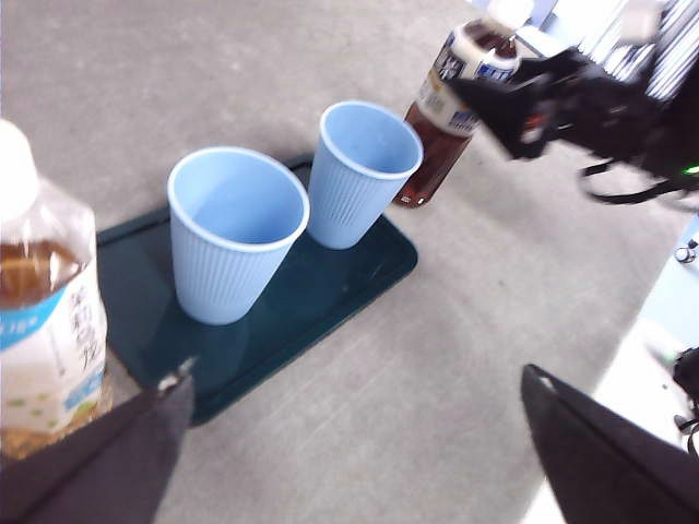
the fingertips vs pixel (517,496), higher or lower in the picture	Higher.
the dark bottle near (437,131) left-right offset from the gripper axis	Right by 0.070 metres.
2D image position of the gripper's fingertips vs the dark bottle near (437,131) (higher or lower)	Lower.
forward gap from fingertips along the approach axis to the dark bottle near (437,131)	0.354 metres.
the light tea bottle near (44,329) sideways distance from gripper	Left by 0.113 metres.
